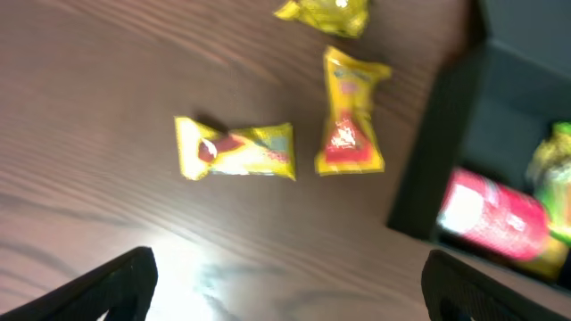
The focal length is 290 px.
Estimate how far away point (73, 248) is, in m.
0.27
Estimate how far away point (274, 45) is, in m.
0.31
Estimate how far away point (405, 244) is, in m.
0.31
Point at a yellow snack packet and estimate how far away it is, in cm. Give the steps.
Position in the image: (251, 151)
Edge pixels: (178, 148), (293, 148)
Size in pixels = 293 - 178 = 115 px
True size: about 10.6 cm
Distance from the camera = focal length * true size / size in pixels = 290 * 10.6 / 115 = 26.7 cm
